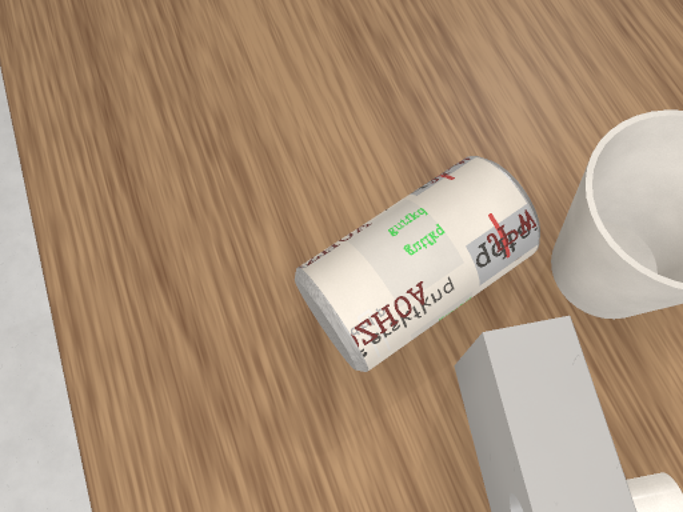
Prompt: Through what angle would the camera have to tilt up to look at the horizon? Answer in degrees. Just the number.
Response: 69

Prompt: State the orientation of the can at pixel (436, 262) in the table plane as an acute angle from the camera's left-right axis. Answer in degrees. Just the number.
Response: 35

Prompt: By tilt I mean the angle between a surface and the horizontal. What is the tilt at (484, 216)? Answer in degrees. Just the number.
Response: 15

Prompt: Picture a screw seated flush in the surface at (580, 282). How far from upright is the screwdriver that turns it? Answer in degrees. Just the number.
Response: 82

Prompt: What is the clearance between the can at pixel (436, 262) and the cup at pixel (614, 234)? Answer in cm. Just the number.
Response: 1.2

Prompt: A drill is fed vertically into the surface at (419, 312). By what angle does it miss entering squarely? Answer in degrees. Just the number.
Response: 56

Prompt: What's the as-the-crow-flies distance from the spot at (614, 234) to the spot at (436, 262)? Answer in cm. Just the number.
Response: 13.6

